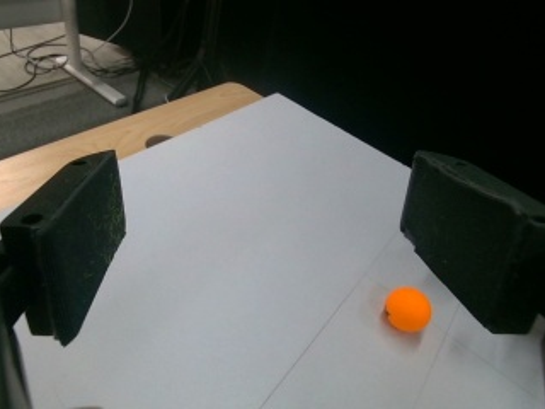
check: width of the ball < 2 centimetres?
no
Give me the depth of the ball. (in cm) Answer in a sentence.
It's 32.6 centimetres away.
